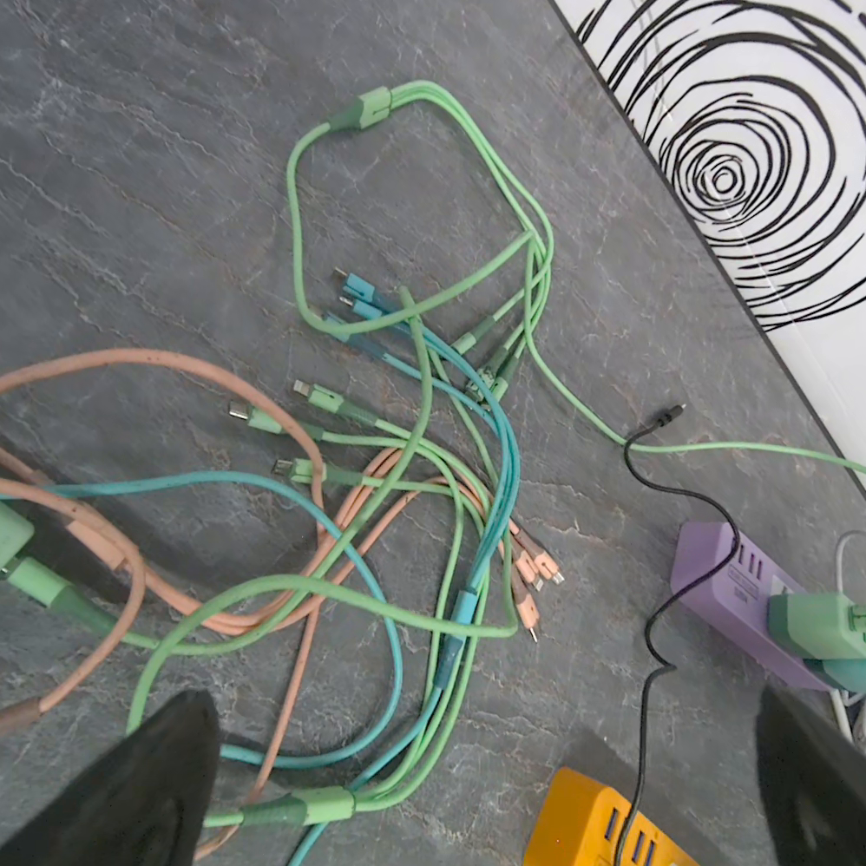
To centre the purple power strip at (727, 600) in view, should the wrist camera pan right or left? right
If a laser pointer's dot moved from the purple power strip at (727, 600) to the orange power strip at (582, 817) on a screen displaying this picture, would it travel left or right? left
Suppose the picture is drawn on a screen starting at its bottom row. Which shows up first, the orange power strip at (582, 817) or the purple power strip at (727, 600)? the orange power strip
Which border of the image, right or left, is farther from the orange power strip at (582, 817)? left
